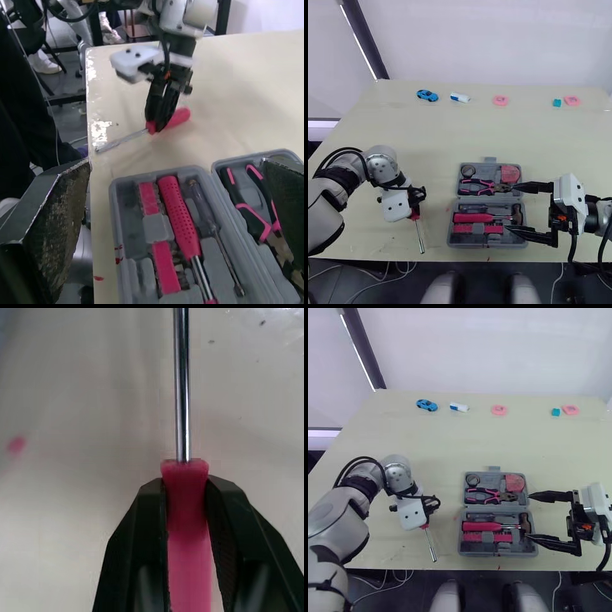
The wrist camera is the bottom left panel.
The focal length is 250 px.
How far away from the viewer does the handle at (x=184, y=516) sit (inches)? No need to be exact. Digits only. 4
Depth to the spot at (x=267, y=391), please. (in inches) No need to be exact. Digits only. 4
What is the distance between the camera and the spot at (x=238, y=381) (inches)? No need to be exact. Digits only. 4
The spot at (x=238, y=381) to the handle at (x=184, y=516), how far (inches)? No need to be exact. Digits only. 2
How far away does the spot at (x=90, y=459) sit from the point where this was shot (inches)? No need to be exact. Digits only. 4
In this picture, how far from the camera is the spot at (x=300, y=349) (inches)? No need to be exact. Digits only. 4
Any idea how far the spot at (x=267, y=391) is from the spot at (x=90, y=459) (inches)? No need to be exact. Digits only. 3
